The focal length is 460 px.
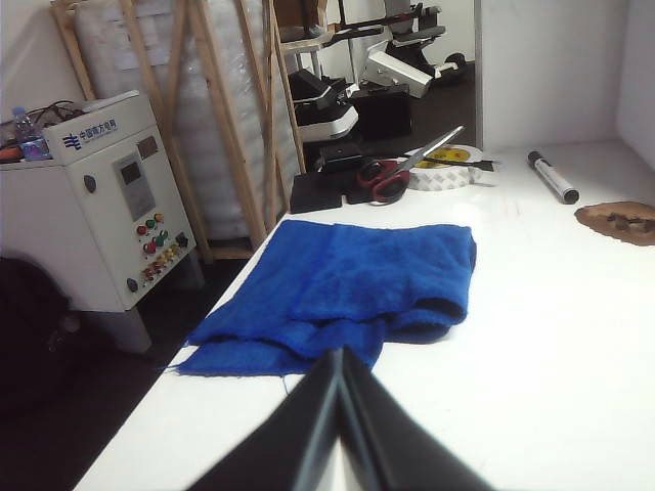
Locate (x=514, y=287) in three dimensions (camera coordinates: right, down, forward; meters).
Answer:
(0.154, 0.035, 0.403)

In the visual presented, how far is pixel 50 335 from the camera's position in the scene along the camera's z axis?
1777 millimetres

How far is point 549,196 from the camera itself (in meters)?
0.538

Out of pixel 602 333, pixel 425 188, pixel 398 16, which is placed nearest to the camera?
pixel 602 333

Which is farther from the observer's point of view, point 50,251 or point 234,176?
point 234,176

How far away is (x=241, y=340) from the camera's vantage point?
1.257 ft

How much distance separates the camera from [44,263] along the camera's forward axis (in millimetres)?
1746

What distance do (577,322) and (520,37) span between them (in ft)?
1.485

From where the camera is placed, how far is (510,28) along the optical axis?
2.087 ft

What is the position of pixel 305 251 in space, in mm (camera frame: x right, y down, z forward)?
(-33, 4, 488)

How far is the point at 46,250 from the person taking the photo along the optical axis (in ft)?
5.588

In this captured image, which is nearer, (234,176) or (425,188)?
(425,188)

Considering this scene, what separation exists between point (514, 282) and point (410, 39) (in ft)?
17.786

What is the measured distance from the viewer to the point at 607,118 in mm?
655

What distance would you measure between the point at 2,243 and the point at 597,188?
195.6 cm

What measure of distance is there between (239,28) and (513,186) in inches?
72.34

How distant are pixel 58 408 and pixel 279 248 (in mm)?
1562

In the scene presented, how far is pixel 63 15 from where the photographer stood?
1986 mm

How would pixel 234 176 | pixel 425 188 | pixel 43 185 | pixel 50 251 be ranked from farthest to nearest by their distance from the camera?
1. pixel 234 176
2. pixel 50 251
3. pixel 43 185
4. pixel 425 188

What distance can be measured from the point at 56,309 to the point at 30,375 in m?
0.258

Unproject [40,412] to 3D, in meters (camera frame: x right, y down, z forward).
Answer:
(-1.038, 0.581, 1.630)

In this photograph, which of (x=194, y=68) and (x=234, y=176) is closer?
(x=194, y=68)

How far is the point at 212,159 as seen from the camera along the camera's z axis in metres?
2.149
